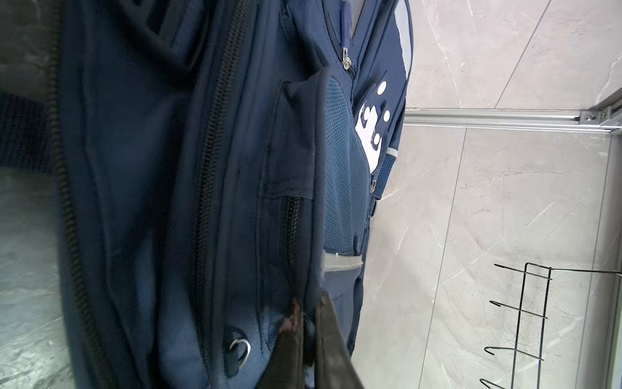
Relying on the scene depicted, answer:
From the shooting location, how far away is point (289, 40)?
4.23 inches

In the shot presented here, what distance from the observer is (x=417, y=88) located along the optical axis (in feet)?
1.685

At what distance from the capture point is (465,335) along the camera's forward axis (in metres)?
0.509

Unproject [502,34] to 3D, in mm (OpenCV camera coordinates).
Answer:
(298, -219, 335)

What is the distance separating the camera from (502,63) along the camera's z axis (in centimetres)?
38.4

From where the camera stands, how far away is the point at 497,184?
529 mm

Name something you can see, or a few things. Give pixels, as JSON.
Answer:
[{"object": "bag", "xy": [134, 169]}]

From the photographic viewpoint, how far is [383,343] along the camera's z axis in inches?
23.15

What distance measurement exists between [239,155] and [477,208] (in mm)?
638

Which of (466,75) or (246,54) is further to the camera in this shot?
(466,75)

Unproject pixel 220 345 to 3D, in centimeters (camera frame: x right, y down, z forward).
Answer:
(-3.6, 6.0, 8.8)

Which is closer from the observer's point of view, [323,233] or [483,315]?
[323,233]

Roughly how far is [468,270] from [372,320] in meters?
0.277

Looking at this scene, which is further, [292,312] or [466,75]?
[466,75]

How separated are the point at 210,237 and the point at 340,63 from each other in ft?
0.442

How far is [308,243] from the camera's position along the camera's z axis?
8.6 centimetres

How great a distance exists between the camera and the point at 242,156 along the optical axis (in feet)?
0.289

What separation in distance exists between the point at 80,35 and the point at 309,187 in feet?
0.275
